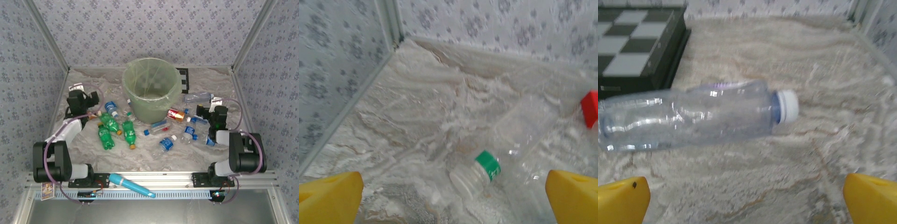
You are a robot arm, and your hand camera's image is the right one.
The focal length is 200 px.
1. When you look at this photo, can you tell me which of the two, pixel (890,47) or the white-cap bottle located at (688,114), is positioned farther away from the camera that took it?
pixel (890,47)
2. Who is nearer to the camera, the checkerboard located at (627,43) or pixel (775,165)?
pixel (775,165)
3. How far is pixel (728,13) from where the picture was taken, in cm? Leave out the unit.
42.6
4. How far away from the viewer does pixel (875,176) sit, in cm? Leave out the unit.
18.4
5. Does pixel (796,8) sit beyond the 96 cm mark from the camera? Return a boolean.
false
